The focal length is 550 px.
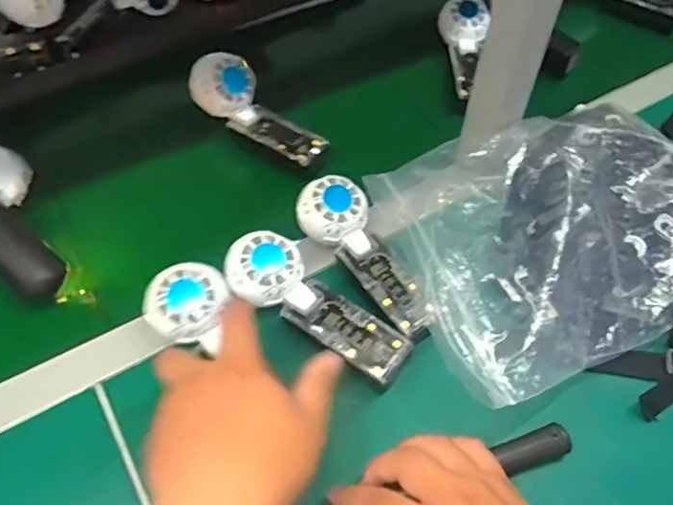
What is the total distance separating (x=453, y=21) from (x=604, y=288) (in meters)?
0.40

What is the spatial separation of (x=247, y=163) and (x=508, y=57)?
29.1 cm

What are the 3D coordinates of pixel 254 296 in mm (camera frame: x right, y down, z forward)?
(-66, 35, 455)

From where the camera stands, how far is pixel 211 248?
0.62 m

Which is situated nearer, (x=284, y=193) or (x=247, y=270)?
(x=247, y=270)

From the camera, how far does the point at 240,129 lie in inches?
23.52

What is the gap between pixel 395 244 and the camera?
47.3 centimetres

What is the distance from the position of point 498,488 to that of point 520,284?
198 mm

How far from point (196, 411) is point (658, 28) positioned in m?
0.78

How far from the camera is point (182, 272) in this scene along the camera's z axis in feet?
1.46

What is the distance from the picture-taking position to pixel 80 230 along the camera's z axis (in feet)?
1.94

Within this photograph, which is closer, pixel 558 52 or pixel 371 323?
pixel 371 323

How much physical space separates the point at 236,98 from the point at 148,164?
0.12 metres

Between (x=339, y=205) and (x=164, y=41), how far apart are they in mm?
408

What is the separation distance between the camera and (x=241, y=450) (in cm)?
32.0

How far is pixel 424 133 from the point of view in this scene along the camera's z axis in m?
0.68

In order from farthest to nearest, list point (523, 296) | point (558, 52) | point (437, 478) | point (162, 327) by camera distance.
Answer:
point (558, 52)
point (523, 296)
point (162, 327)
point (437, 478)

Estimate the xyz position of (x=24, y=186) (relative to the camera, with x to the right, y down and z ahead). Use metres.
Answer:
(-0.286, -0.061, 0.524)

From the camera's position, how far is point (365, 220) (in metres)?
0.51

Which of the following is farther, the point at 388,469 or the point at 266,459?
the point at 388,469

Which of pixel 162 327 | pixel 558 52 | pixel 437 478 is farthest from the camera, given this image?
pixel 558 52

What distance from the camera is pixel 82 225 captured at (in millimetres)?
590

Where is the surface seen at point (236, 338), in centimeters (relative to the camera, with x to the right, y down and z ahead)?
(-6.8, 5.9, 38.4)
